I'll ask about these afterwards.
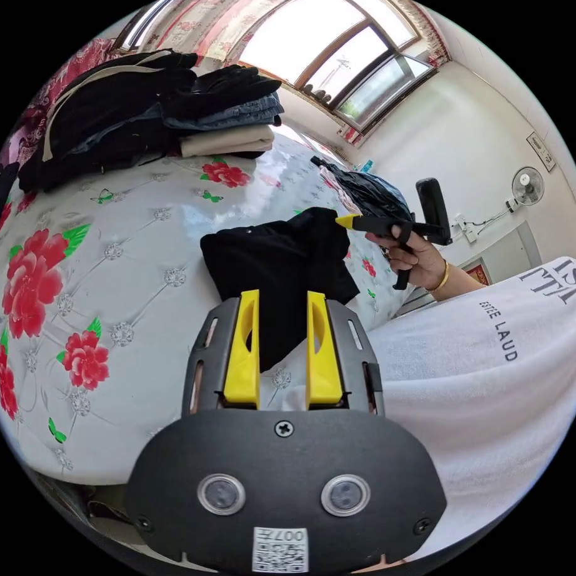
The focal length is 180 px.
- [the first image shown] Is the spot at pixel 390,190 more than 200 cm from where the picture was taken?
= No
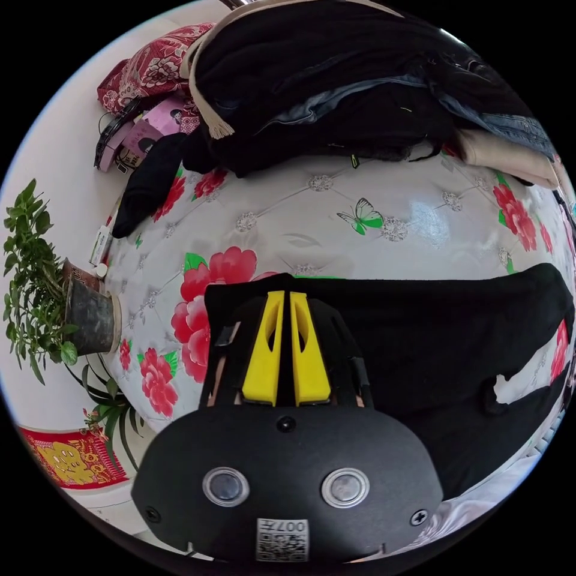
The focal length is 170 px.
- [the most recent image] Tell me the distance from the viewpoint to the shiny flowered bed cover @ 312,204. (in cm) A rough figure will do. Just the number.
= 24
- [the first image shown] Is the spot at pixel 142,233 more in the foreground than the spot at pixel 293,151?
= Yes
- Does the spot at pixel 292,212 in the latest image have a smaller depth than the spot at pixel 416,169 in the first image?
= Yes
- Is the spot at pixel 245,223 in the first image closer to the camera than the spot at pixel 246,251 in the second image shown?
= No
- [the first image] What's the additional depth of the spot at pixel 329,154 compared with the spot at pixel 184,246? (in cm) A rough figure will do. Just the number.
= 156
